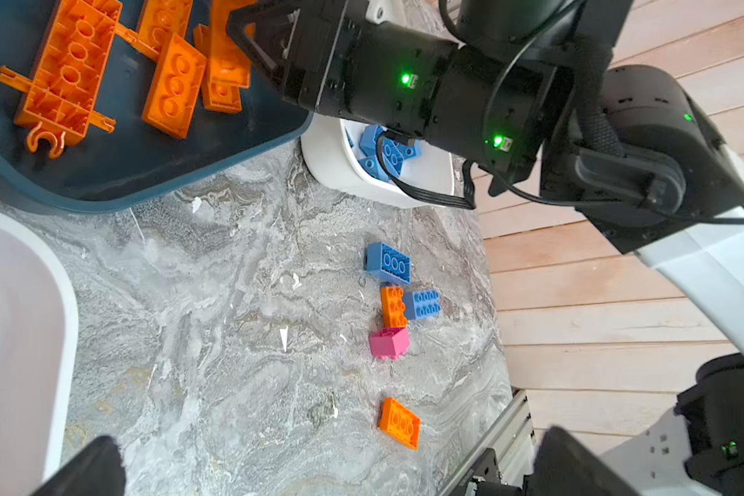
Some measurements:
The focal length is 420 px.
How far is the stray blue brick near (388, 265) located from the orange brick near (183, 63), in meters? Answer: 0.290 m.
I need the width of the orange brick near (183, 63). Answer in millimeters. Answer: 36 mm.
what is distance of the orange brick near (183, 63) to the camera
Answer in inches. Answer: 12.3 in.
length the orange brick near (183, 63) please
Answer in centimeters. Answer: 6.8 cm.
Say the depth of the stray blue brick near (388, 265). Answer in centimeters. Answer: 48.0 cm.
